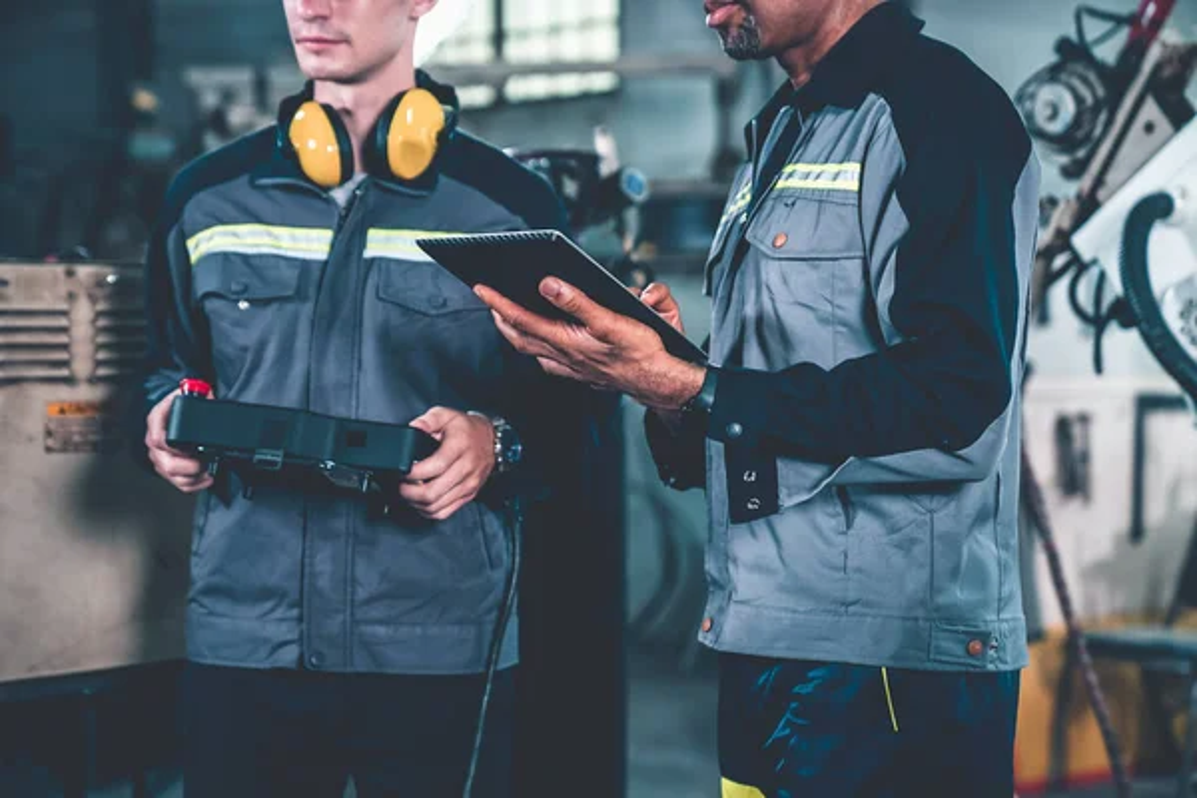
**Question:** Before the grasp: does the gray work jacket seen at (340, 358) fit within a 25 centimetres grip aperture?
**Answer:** no

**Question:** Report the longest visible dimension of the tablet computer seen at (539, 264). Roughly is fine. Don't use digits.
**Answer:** twenty-four centimetres

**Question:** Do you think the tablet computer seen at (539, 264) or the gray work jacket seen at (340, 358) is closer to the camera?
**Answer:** the tablet computer

